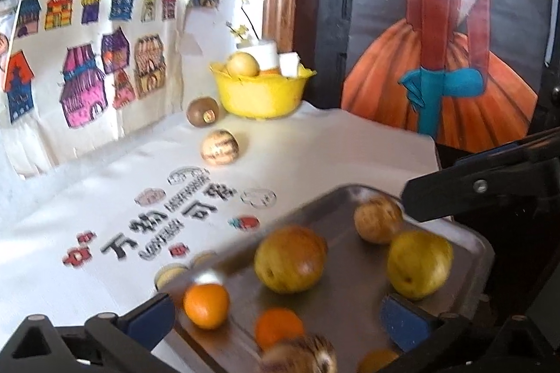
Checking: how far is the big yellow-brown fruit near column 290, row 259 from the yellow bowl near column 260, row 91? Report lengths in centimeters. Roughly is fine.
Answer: around 42 centimeters
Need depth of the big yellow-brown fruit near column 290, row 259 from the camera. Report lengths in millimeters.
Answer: around 234 millimeters
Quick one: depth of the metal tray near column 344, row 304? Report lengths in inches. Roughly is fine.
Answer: around 10 inches
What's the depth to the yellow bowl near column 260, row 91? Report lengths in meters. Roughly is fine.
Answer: around 0.56 meters
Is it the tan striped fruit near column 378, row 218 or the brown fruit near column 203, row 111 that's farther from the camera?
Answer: the brown fruit
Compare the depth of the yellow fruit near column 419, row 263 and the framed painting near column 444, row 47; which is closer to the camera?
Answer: the yellow fruit
